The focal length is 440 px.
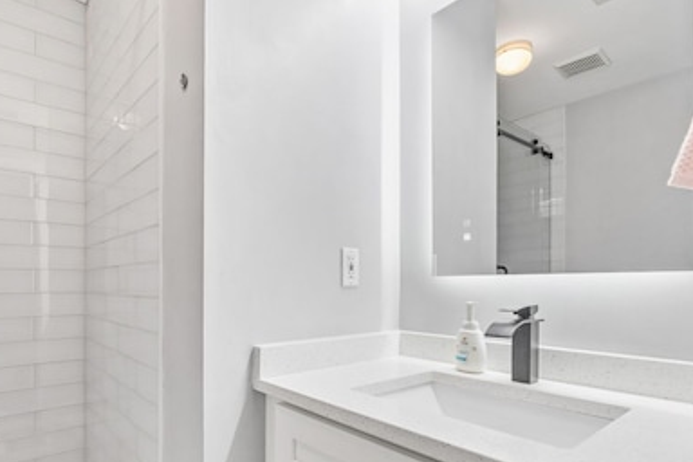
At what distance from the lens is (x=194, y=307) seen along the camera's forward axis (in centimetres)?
103

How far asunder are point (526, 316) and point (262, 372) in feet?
2.20

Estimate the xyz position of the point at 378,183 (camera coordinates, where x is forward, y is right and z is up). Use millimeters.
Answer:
(1489, 99, 147)

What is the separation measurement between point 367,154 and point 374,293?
0.45m

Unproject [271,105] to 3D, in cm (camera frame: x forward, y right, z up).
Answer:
(120, -20, 32)

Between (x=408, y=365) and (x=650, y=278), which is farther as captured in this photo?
(x=408, y=365)

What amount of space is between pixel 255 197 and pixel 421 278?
640mm

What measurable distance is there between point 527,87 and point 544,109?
9 centimetres

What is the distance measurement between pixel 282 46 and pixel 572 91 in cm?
78

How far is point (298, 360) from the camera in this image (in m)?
1.13

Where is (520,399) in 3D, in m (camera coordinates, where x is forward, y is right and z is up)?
(1.01, 0.41, -0.40)

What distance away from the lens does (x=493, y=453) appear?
60cm

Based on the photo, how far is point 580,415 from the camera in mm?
926

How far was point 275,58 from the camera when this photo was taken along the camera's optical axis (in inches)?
48.2

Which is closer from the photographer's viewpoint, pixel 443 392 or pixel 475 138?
pixel 443 392

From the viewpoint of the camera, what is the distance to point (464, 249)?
139 cm

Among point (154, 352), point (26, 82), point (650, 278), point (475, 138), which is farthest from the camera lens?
point (26, 82)

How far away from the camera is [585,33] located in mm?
1240

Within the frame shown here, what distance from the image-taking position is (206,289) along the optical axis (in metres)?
1.01

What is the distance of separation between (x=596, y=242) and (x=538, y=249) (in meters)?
0.14

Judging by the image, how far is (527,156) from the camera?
51.5 inches

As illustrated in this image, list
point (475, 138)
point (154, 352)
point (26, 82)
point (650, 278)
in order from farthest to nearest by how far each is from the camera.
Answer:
point (26, 82) > point (475, 138) > point (154, 352) > point (650, 278)

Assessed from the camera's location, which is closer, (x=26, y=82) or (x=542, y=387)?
(x=542, y=387)
